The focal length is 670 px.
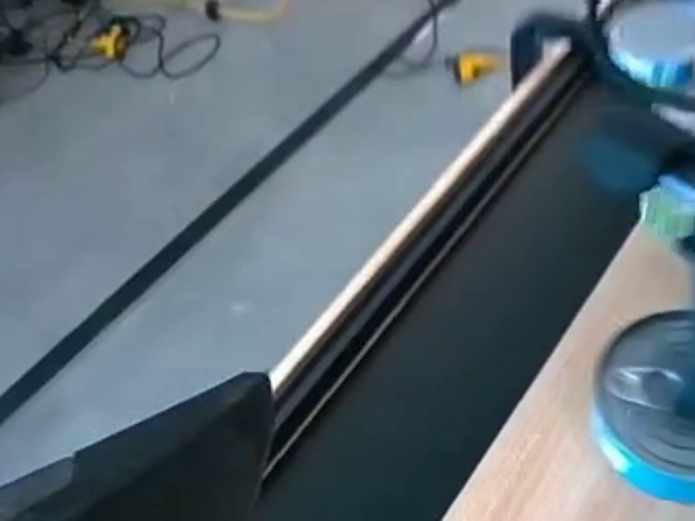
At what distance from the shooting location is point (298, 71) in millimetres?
2211

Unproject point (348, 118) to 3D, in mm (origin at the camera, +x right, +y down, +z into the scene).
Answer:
(12, -412, 1995)

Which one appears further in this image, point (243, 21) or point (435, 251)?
point (243, 21)

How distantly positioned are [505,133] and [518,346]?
0.617 feet

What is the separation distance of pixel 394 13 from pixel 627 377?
2.190m

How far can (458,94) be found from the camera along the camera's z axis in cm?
194.0

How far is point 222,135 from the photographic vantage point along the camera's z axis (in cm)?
209.2

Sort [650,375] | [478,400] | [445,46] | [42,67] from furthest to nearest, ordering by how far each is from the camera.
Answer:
[42,67], [445,46], [478,400], [650,375]

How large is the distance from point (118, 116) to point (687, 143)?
7.349 feet

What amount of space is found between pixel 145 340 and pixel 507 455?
1450 mm

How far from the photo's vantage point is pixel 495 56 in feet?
6.595

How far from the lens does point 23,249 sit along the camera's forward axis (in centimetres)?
199.4

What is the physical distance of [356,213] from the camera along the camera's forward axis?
1.736 m

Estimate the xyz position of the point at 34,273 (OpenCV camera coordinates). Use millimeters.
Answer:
(-803, 38, 1914)

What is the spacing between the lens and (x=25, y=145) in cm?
230.8

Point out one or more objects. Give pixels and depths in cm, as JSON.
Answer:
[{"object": "blue-sided can", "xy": [679, 431], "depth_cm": 27.0}]

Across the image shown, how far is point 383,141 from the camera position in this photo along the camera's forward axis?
74.33 inches

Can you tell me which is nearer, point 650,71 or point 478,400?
point 478,400
